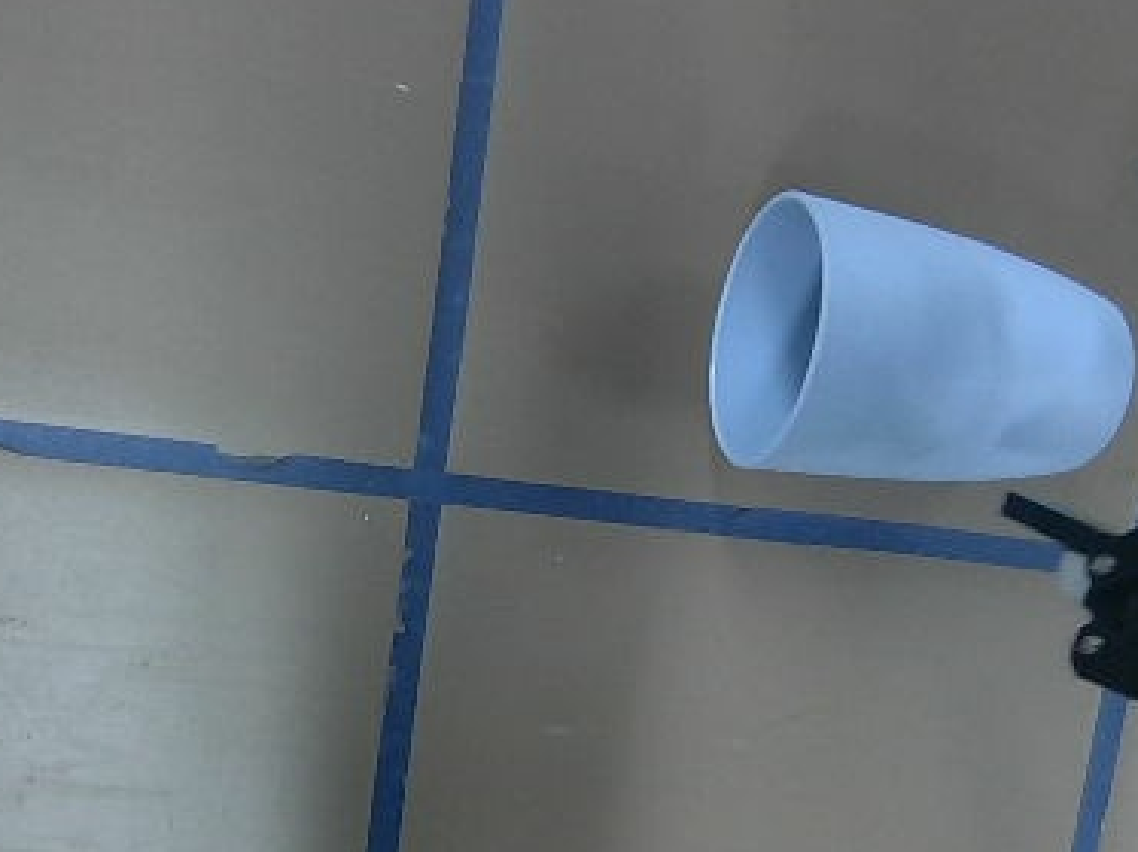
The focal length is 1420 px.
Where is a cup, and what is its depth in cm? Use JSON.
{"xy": [886, 348], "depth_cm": 37.5}
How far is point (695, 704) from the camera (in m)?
0.459
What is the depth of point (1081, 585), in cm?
31.9
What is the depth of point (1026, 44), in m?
0.439
